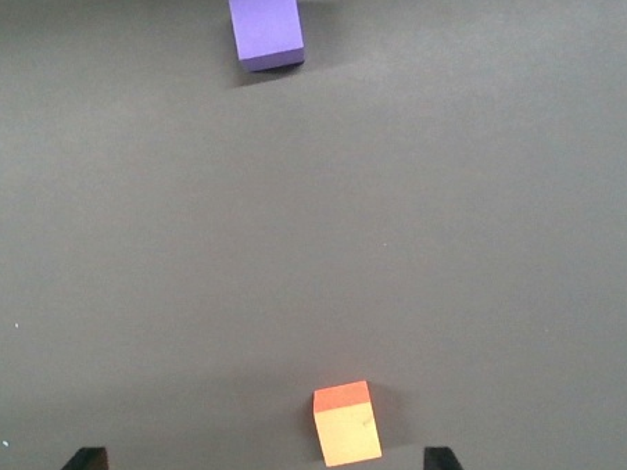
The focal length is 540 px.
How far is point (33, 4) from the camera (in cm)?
55.6
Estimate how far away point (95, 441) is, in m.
0.644
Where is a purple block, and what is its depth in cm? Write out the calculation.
Position in the image: (267, 28)
Edge pixels: (235, 33), (299, 21)
Apparent span = √((299 − 235)² + (33 − 21)²) = 65 px
Real span ≈ 6.1 cm
Depth = focal length × real span ÷ apparent span = 540 × 6.1 ÷ 65 = 50.7 cm
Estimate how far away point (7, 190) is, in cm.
59.3
